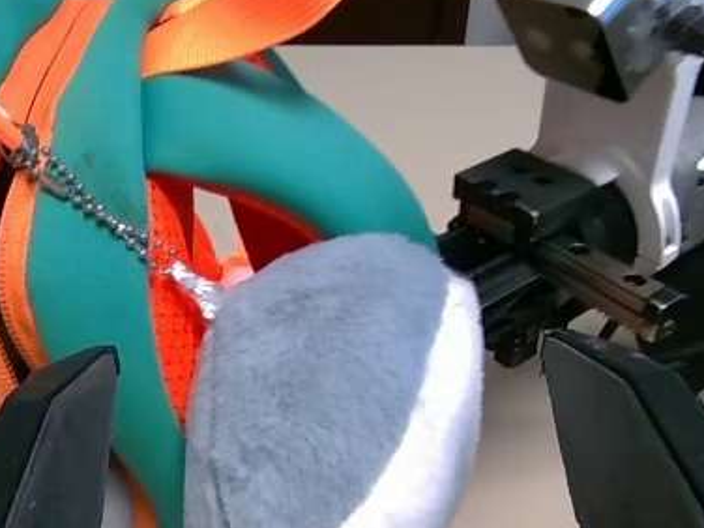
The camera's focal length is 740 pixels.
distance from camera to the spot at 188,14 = 207 millimetres
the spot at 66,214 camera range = 179 millimetres
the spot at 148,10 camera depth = 220 millimetres
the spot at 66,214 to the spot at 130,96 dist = 36 millimetres
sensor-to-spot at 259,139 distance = 200 millimetres
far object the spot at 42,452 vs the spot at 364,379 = the spot at 364,379
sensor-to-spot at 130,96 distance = 191 millimetres
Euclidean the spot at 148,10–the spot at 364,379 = 138 millimetres
